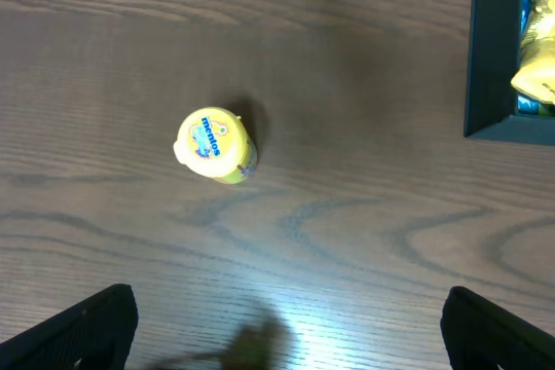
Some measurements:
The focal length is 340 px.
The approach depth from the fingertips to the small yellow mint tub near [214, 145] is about 18cm.
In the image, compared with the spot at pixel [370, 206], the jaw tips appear lower.
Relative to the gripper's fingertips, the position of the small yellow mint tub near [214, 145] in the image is higher.
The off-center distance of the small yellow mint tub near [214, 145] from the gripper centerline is 6cm left.
